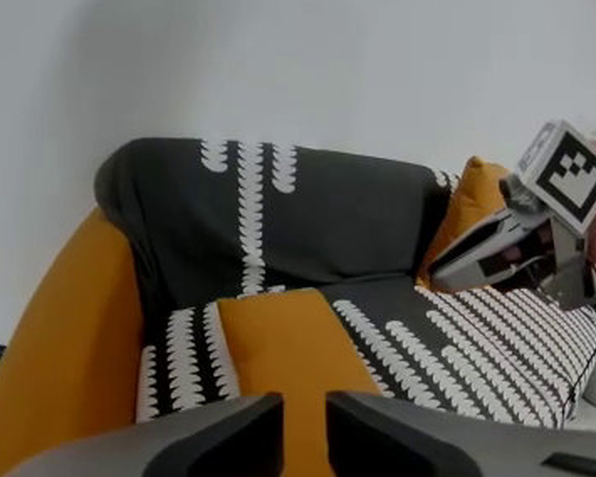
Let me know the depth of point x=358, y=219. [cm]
Estimated at 56.5 cm.
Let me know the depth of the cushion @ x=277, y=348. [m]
0.308 m or so.
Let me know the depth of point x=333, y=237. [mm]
Maybe 551 mm.
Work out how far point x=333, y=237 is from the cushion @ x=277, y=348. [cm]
They're about 30.1 cm apart.
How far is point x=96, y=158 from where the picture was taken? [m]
I'd estimate 0.379 m.
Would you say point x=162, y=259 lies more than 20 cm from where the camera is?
yes
